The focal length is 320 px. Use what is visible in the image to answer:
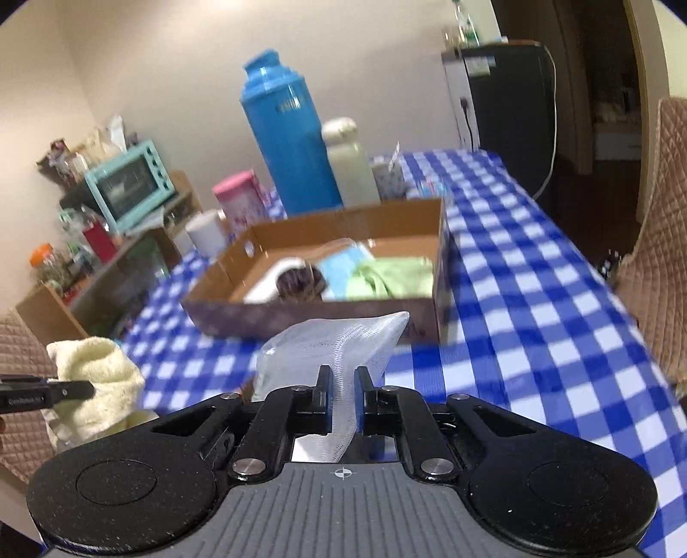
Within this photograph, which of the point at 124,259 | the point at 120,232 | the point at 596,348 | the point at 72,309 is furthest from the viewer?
the point at 124,259

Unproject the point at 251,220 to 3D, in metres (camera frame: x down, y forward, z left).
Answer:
(-0.156, 0.629, 0.187)

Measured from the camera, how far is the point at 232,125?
117.2cm

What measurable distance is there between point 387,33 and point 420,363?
1199 millimetres

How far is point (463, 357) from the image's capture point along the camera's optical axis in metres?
0.292

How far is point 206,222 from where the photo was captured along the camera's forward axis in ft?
2.074

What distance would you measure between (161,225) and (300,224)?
32.63 inches

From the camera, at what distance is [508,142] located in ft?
2.685

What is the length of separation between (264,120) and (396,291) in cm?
37.6

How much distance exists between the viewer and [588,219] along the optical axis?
5.111 feet

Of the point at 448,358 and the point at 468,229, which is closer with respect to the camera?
the point at 448,358

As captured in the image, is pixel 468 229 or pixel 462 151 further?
pixel 462 151

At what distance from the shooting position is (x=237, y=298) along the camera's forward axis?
495 mm

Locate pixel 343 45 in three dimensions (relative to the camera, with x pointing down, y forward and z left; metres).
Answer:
(-0.946, 0.936, -0.005)

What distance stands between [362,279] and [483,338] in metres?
0.173

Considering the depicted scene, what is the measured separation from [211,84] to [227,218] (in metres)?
0.890

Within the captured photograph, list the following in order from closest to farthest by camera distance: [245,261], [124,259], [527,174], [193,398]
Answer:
[193,398] → [245,261] → [527,174] → [124,259]

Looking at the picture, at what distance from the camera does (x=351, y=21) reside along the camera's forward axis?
34.15 inches

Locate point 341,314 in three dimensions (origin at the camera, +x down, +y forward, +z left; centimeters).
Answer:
(1.8, 32.1, 0.1)

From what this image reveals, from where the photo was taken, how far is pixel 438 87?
3.290ft

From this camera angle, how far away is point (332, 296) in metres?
0.417

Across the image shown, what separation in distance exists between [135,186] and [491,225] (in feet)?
4.489

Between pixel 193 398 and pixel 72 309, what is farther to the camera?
pixel 72 309
